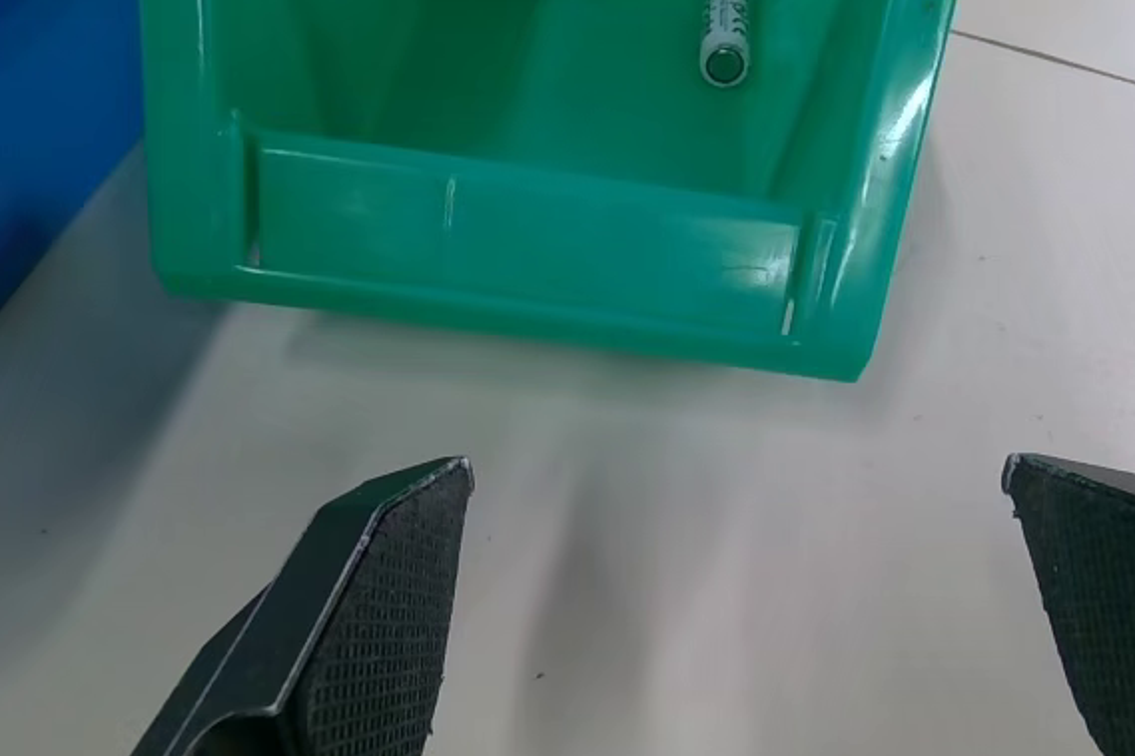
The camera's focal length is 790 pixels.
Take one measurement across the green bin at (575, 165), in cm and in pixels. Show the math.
Actual size ~ 12.5 cm
Edge pixels: (148, 165), (914, 165)
Apparent size = 914 - 148 = 766 px
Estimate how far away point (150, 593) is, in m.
0.134
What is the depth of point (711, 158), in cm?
19.8
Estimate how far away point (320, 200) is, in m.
0.127
